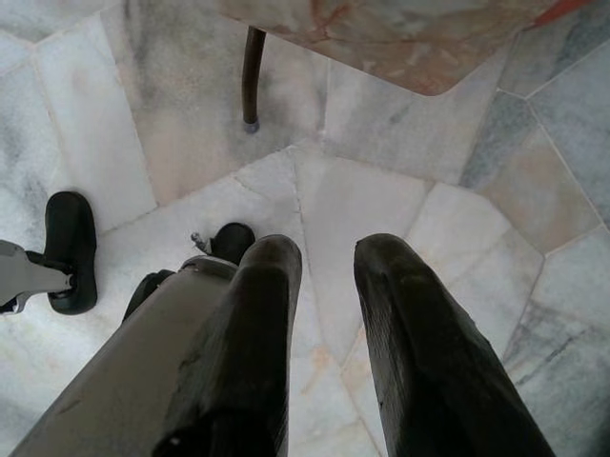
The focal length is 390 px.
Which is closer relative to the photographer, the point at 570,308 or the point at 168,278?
the point at 168,278

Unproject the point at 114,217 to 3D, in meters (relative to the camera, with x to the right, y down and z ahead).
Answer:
(-0.319, -0.011, 0.647)

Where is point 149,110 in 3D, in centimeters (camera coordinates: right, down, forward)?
(-25.8, -18.8, 63.9)

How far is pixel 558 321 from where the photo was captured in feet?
2.300

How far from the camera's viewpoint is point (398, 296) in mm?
70

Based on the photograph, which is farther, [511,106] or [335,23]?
[511,106]

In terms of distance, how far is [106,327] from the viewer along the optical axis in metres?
0.659

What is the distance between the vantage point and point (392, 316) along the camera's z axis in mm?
68

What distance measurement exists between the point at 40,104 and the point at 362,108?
1.747 feet

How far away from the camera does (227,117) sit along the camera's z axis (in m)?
0.645

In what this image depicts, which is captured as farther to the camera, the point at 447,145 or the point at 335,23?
the point at 447,145

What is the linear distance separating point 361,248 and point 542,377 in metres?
0.794

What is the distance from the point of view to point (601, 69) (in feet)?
2.183

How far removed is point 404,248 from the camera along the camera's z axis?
0.090 m

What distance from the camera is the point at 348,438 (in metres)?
0.701

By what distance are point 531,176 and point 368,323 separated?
2.320 ft

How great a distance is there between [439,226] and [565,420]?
17.35 inches

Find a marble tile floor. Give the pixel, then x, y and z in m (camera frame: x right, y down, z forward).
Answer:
[401, 171], at (0.167, -0.090, 0.661)
